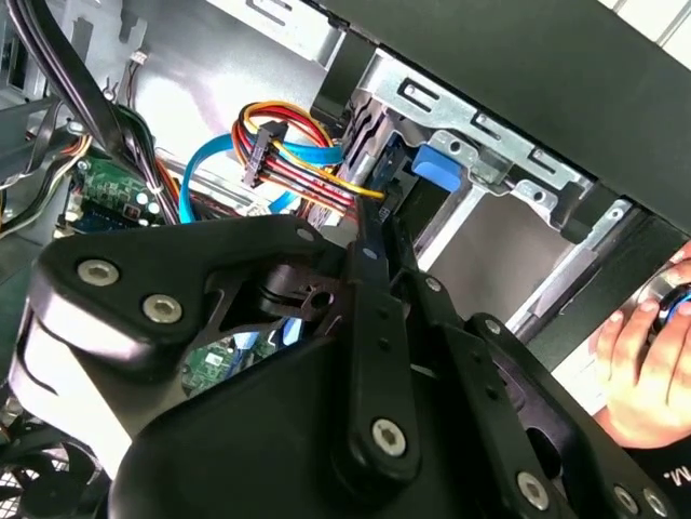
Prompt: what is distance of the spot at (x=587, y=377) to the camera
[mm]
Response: about 415 millimetres

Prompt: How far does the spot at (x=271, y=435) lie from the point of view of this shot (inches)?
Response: about 2.5 inches

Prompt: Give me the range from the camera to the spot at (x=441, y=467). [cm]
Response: about 7.2 centimetres

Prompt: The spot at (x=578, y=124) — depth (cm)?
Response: about 12.3 centimetres

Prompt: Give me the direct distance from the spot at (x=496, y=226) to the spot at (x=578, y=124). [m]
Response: about 0.124 metres

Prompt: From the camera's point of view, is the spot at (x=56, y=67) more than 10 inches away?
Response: no

